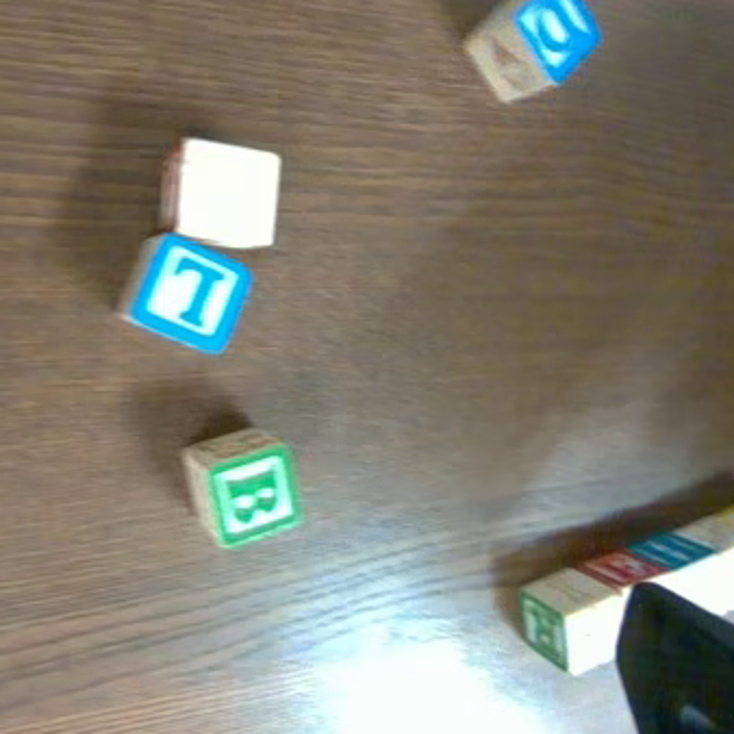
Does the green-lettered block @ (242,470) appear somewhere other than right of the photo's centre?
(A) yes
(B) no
A

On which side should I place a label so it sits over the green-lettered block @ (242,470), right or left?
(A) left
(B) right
A

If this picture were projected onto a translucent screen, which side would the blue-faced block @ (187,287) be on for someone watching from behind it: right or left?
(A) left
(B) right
B

